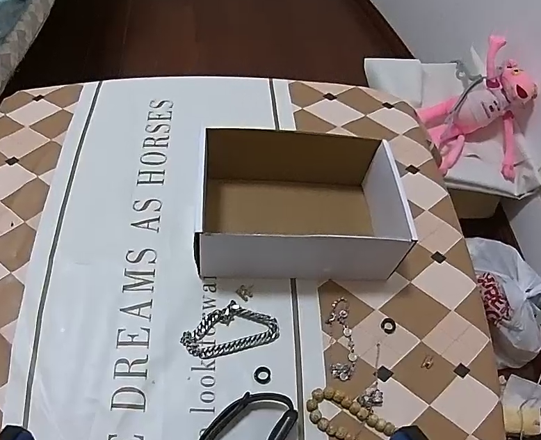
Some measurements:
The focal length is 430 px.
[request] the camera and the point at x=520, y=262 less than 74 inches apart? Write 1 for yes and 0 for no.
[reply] 1
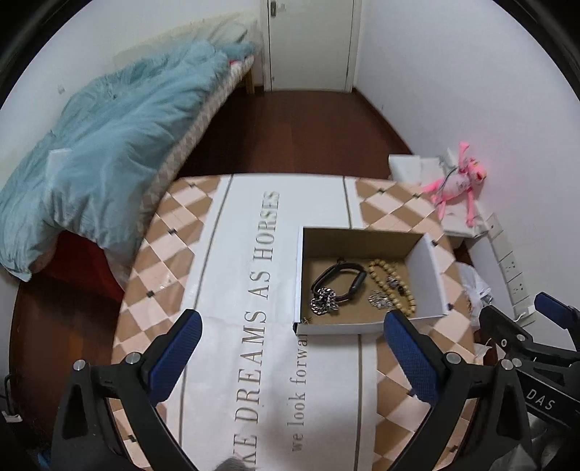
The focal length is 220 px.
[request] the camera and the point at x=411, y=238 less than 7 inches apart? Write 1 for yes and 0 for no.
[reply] 0
